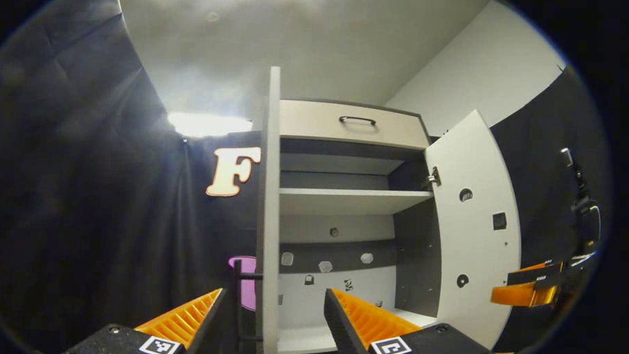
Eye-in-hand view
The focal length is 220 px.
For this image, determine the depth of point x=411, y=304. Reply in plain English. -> I'd estimate 598 mm.
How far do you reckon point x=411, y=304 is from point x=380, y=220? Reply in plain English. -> Straight line: 387 mm.
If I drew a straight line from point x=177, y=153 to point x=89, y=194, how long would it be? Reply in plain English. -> Somewhere around 625 mm.
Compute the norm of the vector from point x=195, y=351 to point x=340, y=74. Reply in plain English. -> 2179 mm
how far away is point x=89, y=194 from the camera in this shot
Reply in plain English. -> 346 mm.
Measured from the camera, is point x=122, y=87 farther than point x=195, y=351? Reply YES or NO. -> YES
